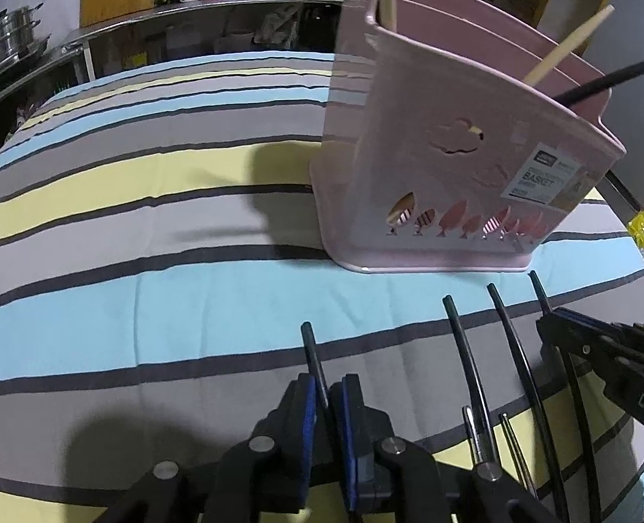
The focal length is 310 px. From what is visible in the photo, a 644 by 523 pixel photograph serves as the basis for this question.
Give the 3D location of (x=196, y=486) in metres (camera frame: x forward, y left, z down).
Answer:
(0.058, 0.032, 0.054)

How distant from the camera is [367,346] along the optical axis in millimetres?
130

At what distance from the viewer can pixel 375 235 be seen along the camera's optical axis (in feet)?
0.466

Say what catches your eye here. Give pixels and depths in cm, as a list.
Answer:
- striped cloth (128,239): 14.3 cm
- pink basket (434,168): 11.2 cm

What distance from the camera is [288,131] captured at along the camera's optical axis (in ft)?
0.715

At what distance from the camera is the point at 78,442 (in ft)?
0.272

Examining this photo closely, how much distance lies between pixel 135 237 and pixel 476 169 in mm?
164

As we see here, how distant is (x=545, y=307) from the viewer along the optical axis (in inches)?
6.30

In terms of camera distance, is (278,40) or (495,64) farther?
(278,40)

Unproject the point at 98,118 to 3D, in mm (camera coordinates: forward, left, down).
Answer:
(214, 204, -141)

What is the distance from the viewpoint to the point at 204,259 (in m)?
0.142

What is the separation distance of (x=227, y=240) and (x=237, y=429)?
89 mm

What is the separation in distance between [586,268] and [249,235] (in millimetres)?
258

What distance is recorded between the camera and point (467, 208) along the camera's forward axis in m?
0.132

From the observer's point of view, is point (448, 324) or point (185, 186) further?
point (185, 186)

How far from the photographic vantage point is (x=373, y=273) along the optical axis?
6.01 inches

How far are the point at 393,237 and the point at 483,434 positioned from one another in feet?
0.333

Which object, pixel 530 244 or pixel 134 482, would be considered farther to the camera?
pixel 530 244
